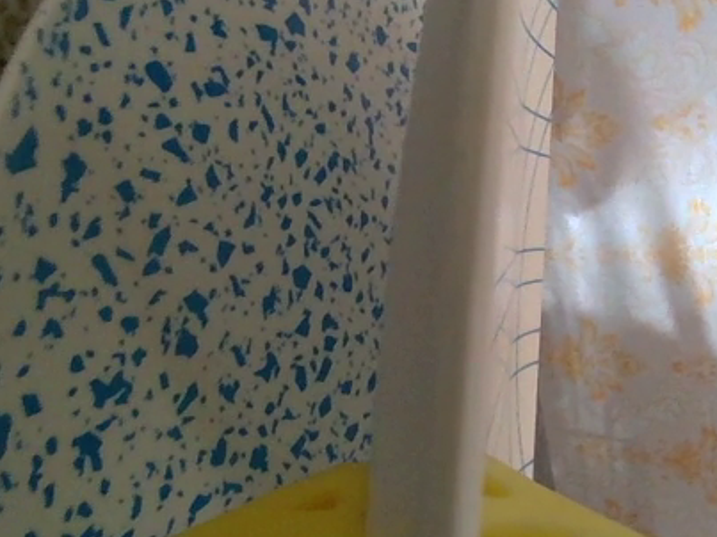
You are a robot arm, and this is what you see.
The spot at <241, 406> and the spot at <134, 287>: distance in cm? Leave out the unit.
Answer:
4.5
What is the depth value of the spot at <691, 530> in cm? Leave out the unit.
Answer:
43.2
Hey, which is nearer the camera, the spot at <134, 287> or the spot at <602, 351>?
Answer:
spot at <134, 287>
